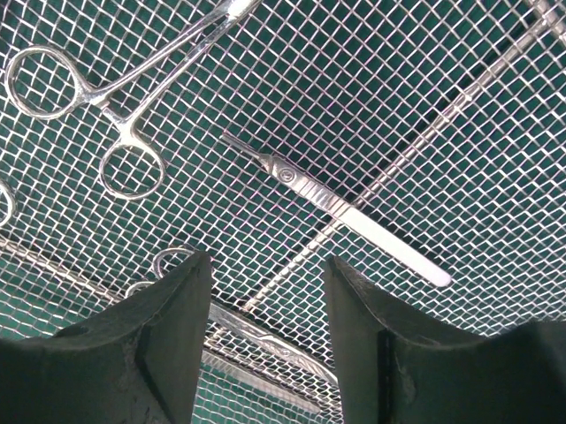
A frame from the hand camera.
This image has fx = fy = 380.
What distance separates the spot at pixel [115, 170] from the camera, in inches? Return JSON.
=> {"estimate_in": 6.0}
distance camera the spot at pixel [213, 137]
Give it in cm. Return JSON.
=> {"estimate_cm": 14.6}
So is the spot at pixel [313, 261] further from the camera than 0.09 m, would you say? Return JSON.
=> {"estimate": true}
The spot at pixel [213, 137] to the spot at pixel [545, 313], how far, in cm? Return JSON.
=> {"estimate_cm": 19.0}
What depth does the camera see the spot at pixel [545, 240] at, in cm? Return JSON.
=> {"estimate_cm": 17.4}
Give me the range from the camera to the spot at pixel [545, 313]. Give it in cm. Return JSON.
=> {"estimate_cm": 20.0}
